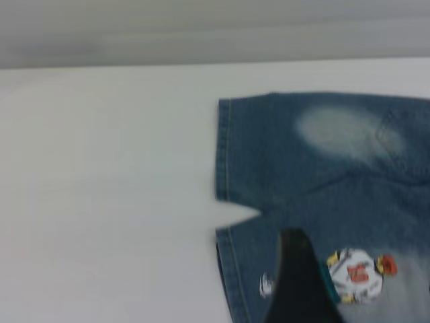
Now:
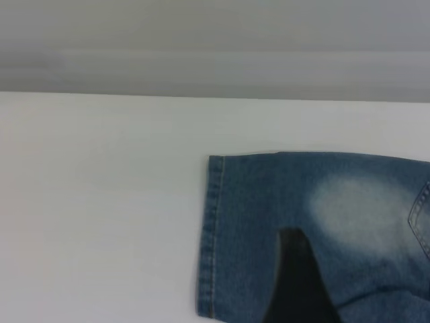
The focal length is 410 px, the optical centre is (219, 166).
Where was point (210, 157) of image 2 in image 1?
[219, 99]
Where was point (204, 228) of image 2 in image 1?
[218, 146]
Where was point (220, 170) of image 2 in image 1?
[228, 108]
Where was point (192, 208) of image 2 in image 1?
[208, 134]
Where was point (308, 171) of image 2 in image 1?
[295, 105]
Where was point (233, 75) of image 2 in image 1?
[234, 47]
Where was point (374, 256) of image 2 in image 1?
[348, 157]
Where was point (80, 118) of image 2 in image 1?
[120, 79]
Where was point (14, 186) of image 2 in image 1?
[75, 124]
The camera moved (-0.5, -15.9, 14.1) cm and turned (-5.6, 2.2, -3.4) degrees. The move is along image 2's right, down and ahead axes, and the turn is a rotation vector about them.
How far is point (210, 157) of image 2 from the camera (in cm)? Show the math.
In image 1: (219, 99)
Lens distortion: small
With the camera's turn undone = (219, 99) rotated by (5.6, -2.2, 3.4) degrees = (208, 57)
Disparity in y = 57 - 157 = -100 px
Pixels from centre = 57 - 166 = -109 px
Depth = (focal length * move down - pixels from centre * move ahead) / disparity = (410 * (-15.9) - (-109) * 14.1) / (-100) = (-6519 - (-1536.9)) / (-100) = -4982.1 / (-100) = 49.8 cm
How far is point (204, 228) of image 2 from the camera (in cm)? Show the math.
In image 1: (218, 146)
Lens distortion: small
With the camera's turn undone = (218, 146) rotated by (5.6, -2.2, 3.4) degrees = (205, 105)
Disparity in y = 105 - 228 = -123 px
Pixels from centre = 105 - 166 = -61 px
Depth = (focal length * move down - pixels from centre * move ahead) / disparity = (410 * (-15.9) - (-61) * 14.1) / (-123) = (-6519 - (-860.1)) / (-123) = -5658.9 / (-123) = 46.0 cm
